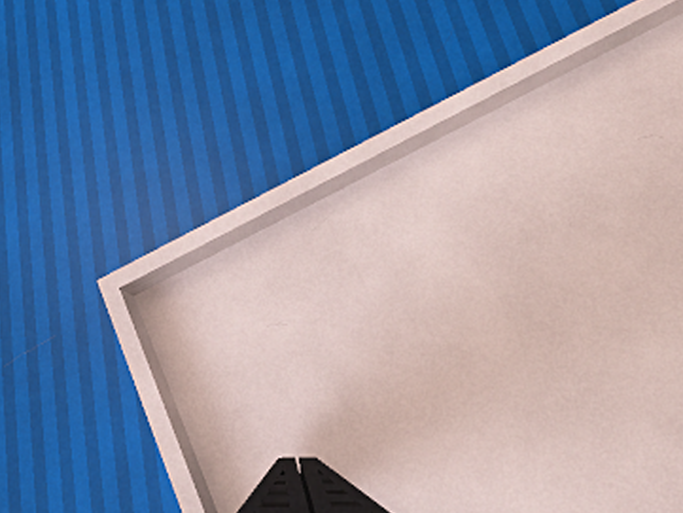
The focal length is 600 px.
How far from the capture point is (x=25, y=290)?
0.19 metres

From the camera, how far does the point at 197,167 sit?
0.20m

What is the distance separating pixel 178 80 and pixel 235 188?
0.05 m

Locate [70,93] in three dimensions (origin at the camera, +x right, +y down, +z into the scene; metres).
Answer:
(-0.098, -0.059, 0.209)

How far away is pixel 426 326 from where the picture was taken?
17.1cm

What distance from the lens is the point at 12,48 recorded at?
21.7 centimetres

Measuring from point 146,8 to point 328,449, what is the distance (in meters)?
0.17

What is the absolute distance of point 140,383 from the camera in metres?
0.16

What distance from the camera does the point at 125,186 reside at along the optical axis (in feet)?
0.64

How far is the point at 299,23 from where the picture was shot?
0.21 metres

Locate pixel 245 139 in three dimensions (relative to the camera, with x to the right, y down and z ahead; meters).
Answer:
(-0.032, -0.039, 0.197)

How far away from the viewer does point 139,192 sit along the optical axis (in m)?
0.20
